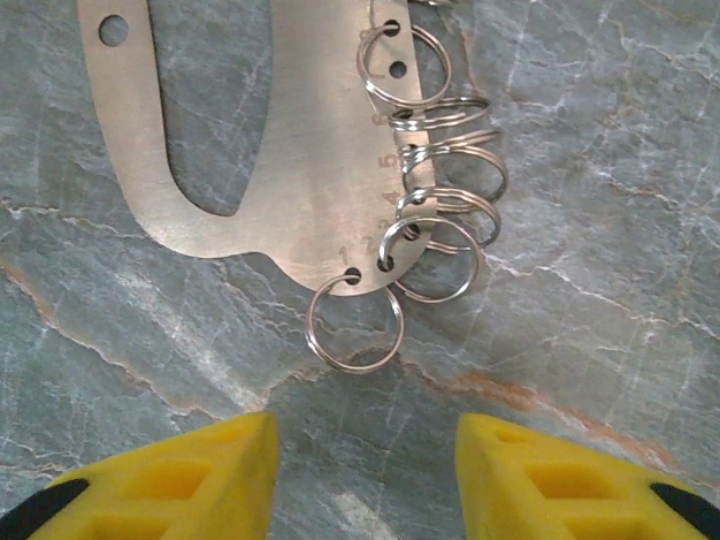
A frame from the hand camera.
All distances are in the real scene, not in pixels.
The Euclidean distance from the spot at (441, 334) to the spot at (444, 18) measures 0.076 metres.
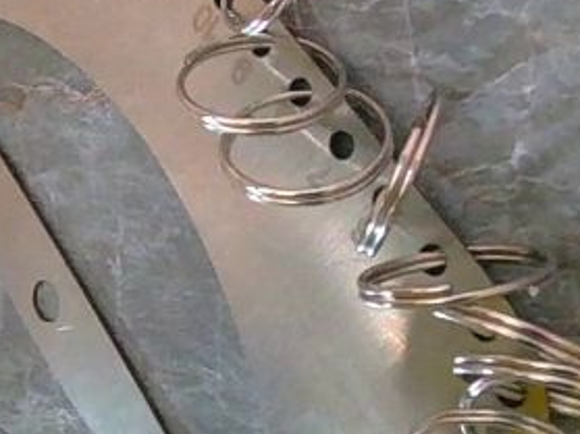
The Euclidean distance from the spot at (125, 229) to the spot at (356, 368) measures 0.050 metres.
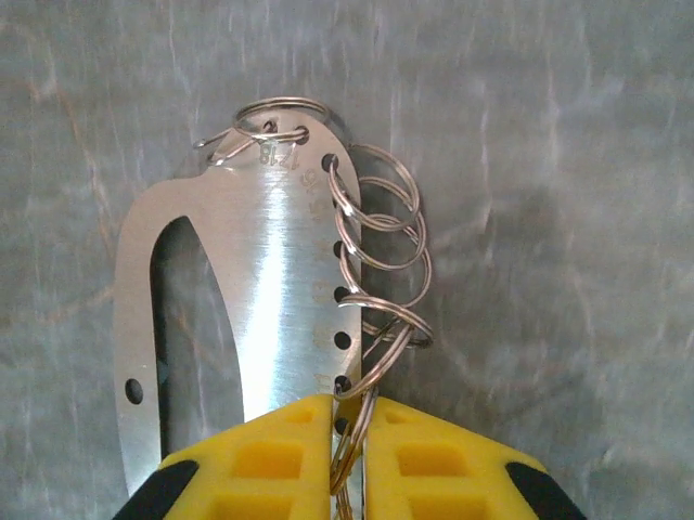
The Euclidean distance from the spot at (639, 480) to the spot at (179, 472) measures 0.092 metres.
